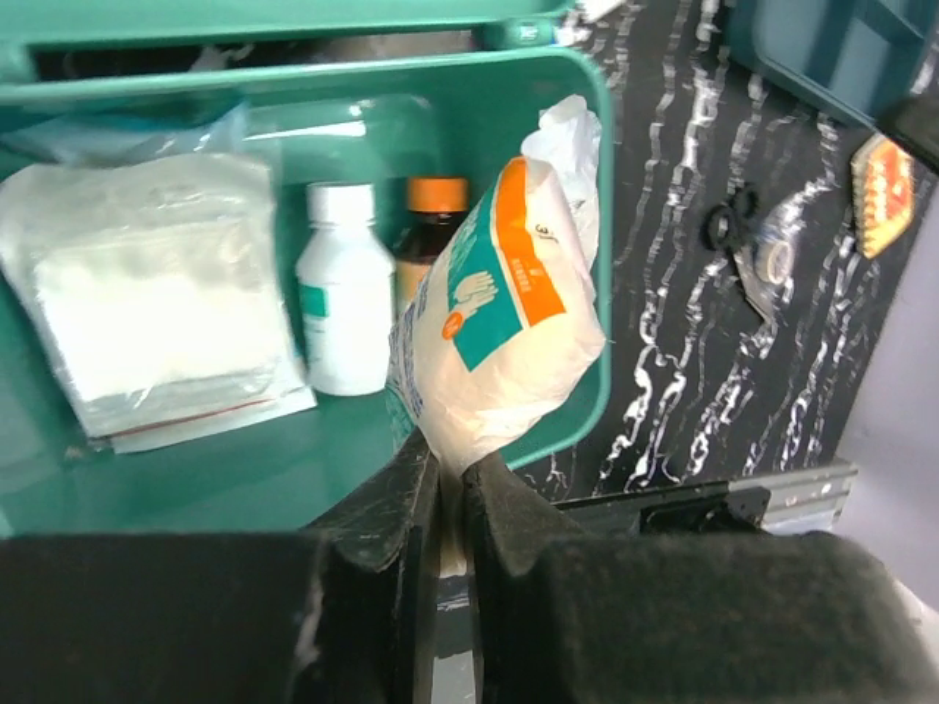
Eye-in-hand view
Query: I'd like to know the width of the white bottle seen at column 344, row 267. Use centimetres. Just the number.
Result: 4.2
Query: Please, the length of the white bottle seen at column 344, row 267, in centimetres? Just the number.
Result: 9.9
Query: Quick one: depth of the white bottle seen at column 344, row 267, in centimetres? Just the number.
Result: 26.3
